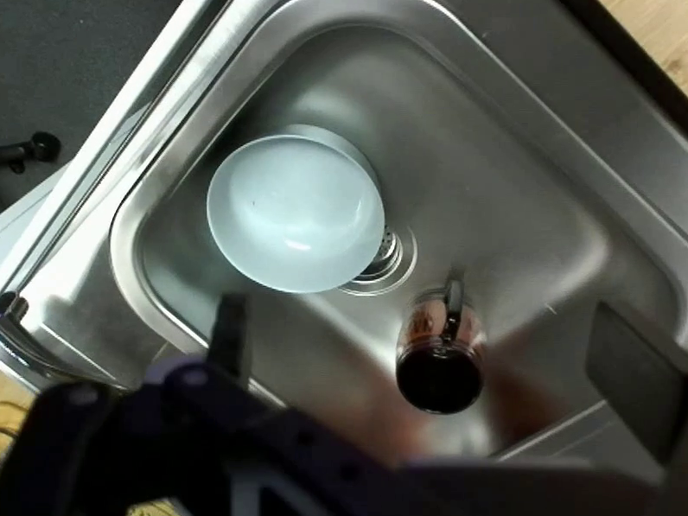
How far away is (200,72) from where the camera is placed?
1.689 ft

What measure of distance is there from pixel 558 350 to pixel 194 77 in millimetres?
495

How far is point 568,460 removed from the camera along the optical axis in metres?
0.651

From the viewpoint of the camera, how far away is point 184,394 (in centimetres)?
10.9

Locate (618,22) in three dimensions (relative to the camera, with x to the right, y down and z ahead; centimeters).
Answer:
(20.0, -17.3, 48.5)

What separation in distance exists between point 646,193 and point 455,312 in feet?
0.719

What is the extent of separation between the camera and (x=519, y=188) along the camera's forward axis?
2.143ft

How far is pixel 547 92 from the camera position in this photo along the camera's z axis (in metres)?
0.510

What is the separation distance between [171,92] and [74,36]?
90.5 cm

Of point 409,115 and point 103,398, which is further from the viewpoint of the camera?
point 409,115

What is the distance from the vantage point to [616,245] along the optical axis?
660 millimetres

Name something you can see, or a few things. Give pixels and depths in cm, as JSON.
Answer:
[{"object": "black handle", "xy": [454, 307], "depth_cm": 68.6}, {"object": "pale bowl", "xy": [296, 211], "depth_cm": 69.1}, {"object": "sink", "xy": [474, 147], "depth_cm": 63.7}, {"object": "drain", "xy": [391, 252], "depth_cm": 70.8}, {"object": "mug", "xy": [440, 354], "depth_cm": 64.4}]

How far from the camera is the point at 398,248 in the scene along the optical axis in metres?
0.704

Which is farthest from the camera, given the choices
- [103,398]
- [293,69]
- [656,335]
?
[293,69]

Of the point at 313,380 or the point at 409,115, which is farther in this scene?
the point at 313,380

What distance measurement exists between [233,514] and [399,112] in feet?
1.850

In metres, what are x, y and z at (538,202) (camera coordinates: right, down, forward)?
(0.194, -0.056, 0.658)

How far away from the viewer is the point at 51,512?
80 millimetres
